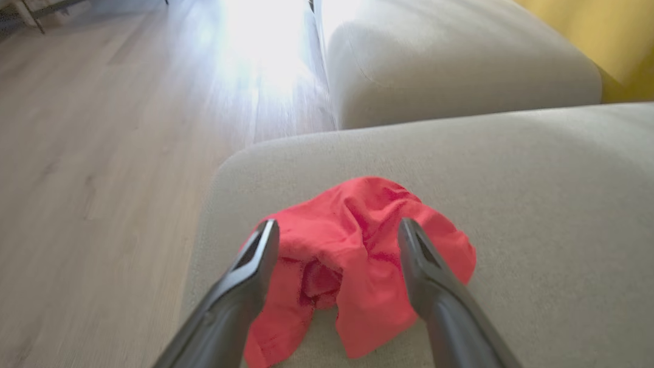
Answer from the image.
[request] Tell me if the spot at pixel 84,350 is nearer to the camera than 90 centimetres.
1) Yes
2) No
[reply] 1)
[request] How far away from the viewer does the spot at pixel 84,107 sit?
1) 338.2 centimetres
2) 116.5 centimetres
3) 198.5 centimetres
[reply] 2)
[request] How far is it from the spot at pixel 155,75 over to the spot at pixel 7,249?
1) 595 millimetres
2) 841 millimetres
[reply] 2)
